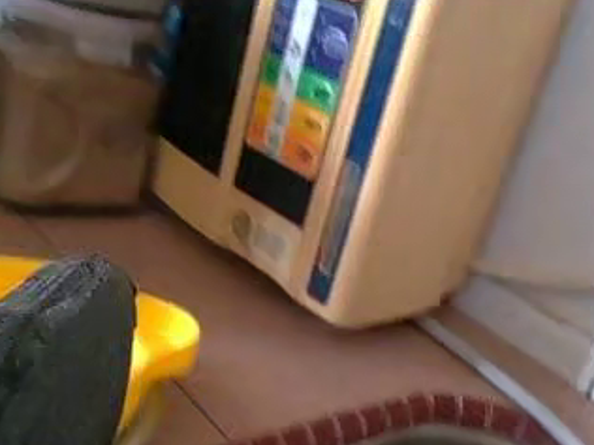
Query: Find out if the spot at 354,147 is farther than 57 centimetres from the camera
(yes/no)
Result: no
